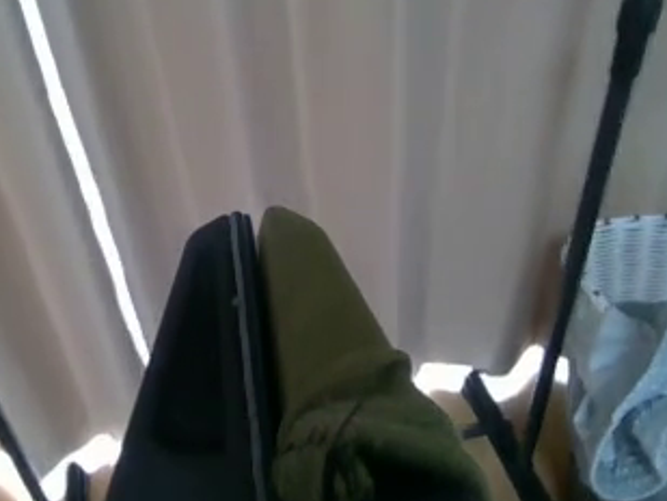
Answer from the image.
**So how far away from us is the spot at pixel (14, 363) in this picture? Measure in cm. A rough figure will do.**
That's 100 centimeters.

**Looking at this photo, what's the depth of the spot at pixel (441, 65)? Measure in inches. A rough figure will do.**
Roughly 35 inches from the viewpoint.

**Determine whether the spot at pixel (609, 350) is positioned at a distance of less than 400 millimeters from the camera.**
no

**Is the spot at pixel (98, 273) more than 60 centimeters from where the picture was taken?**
yes

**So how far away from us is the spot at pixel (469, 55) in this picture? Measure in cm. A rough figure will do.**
About 90 centimeters.

